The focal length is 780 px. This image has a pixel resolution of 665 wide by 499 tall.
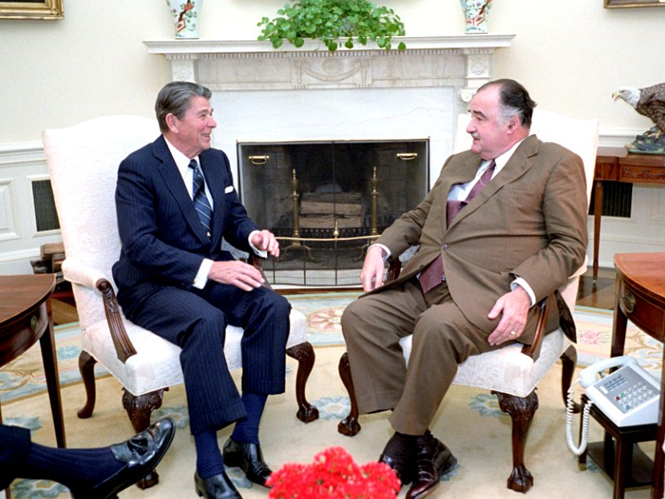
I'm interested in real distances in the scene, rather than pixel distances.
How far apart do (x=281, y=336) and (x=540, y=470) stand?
3.28ft

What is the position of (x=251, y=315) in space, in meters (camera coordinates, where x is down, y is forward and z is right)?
(0.23, 2.73, -0.28)

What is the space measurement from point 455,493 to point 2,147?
11.9 feet

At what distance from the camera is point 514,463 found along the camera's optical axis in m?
2.55

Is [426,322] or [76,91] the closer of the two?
[426,322]

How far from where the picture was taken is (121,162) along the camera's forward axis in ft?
9.33

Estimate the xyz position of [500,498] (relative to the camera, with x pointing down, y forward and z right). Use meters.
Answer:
(0.80, 2.51, 0.54)

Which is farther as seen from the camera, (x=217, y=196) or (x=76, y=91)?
(x=76, y=91)

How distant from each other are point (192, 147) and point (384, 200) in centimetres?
267

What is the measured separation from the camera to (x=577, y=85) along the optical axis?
16.4ft

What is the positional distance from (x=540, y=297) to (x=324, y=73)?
296 centimetres

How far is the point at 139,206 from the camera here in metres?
2.73

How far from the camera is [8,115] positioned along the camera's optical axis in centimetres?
488

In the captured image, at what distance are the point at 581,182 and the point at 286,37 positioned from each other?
2.53 m

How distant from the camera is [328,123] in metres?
5.22

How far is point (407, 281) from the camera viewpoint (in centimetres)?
288

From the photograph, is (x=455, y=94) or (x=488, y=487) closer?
(x=488, y=487)

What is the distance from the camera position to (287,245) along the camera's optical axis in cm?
538

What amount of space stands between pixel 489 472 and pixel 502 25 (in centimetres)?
332

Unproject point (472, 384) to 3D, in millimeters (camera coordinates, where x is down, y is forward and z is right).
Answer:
(444, 2564, 459)

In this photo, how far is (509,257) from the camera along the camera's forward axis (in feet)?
8.76
